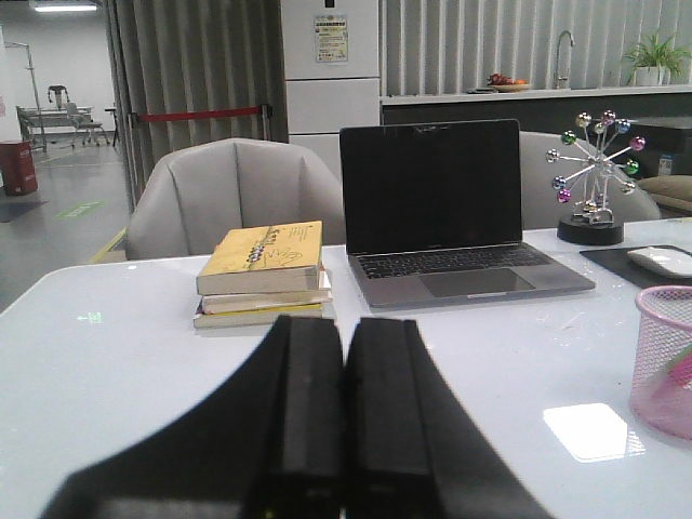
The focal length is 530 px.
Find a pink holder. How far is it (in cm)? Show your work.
Position in the image: (662, 381)
Opposite edges: (661, 287), (661, 429)
Size in the image = 429 − 287 = 142 px
Physical size ≈ 11.5 cm
Distance from the camera = focal length × physical size ÷ size in the image = 530 × 11.5 ÷ 142 = 42.9 cm
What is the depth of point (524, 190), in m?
1.197
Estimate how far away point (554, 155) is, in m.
0.896
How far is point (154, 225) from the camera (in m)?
1.061
